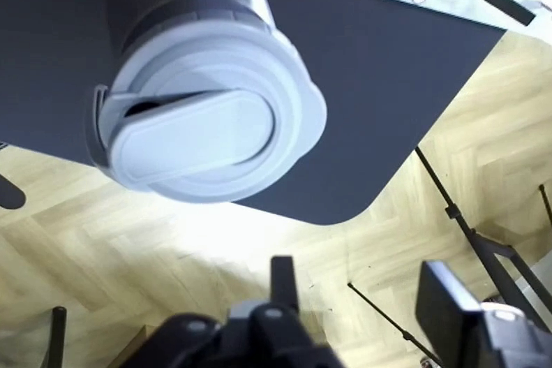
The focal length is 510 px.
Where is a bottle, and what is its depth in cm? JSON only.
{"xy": [209, 119], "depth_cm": 21.2}
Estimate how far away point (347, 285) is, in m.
1.931
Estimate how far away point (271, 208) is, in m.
0.573
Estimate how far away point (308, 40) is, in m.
0.444
